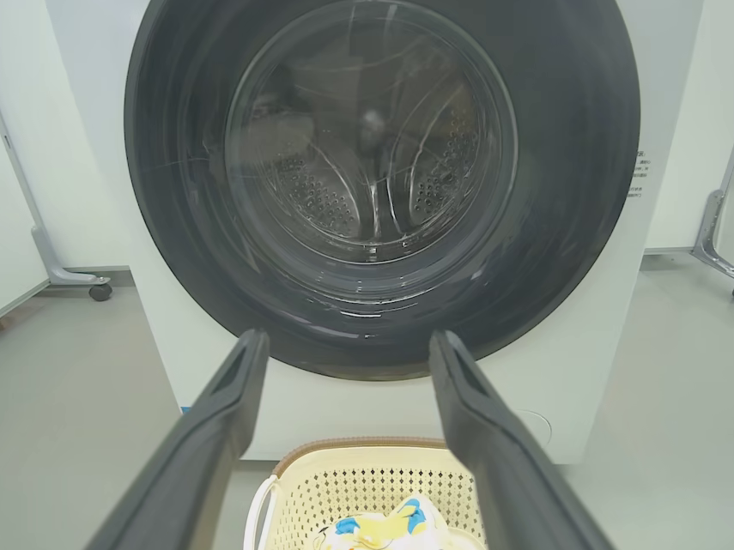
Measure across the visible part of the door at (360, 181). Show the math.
True size: about 46.7 cm
Edges: (132, 181), (630, 181)
Size in the image = 630 - 132 = 498 px
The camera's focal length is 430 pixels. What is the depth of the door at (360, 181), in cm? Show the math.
Distance = focal length * true size / size in the image = 430 * 46.7 / 498 = 40.3 cm
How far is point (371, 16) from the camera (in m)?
0.367
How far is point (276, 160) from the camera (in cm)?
45.2
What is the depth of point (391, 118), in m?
0.430
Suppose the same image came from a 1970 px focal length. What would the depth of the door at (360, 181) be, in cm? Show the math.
Distance = focal length * true size / size in the image = 1970 * 46.7 / 498 = 184.7 cm
